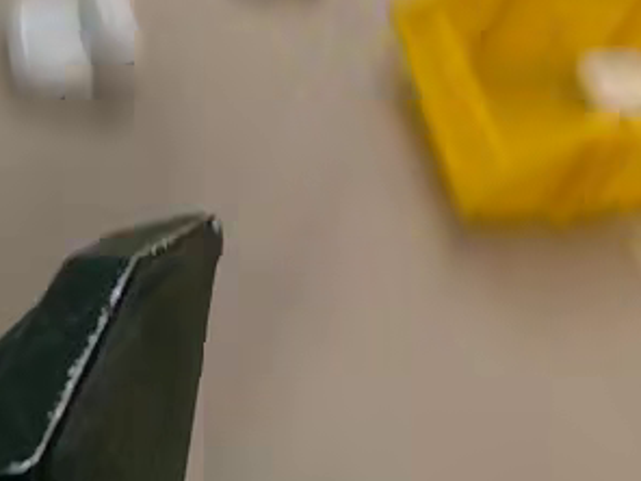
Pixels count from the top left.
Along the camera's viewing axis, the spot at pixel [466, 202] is 352 millimetres out.
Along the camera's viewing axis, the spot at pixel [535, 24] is 395 millimetres out.
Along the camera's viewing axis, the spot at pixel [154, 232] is 87 millimetres out.
